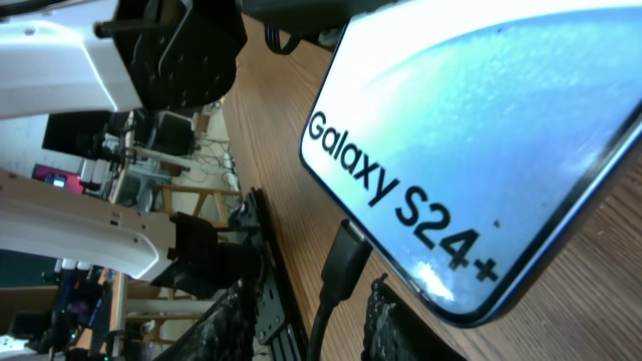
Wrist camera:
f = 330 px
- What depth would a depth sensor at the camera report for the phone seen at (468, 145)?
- ~61mm
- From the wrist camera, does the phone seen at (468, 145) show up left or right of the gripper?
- right
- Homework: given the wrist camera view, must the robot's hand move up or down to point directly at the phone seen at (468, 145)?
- up
